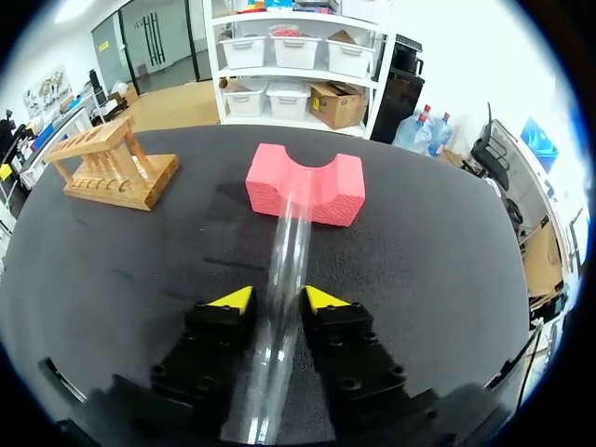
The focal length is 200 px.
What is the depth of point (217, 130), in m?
0.23
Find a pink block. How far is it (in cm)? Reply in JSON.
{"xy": [333, 186], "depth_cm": 13.0}
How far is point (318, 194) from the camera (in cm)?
13.9
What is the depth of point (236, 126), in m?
0.24
